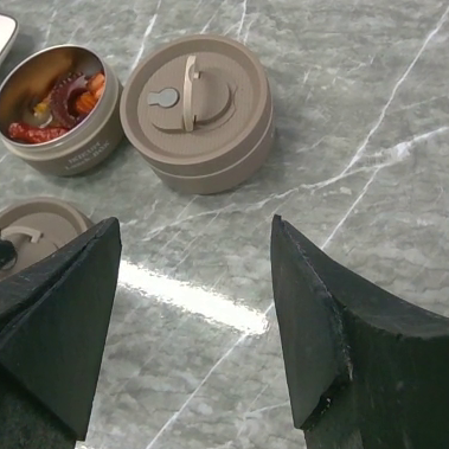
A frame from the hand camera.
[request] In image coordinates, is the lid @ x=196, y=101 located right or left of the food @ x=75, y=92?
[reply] right
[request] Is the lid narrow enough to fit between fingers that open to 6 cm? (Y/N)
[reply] N.
